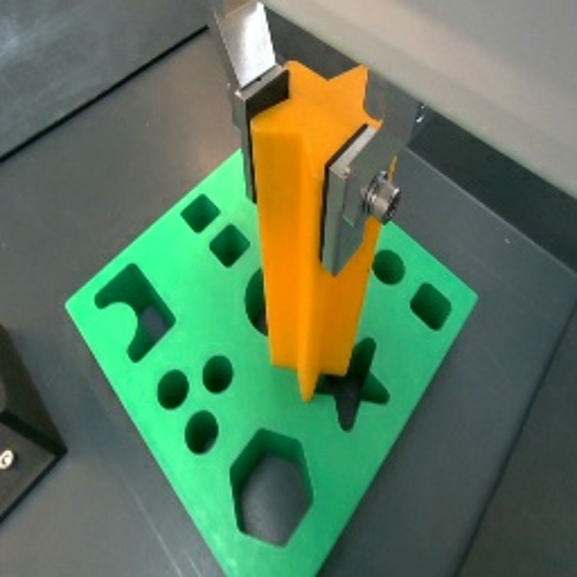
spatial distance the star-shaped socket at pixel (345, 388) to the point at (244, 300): 0.100 metres
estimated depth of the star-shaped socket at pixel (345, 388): 0.290 metres
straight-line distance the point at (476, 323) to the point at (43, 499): 0.373 metres
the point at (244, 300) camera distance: 0.274 metres
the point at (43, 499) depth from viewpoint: 0.261 metres
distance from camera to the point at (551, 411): 0.265 metres
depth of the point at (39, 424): 0.252 metres
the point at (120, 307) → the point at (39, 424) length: 0.083 metres
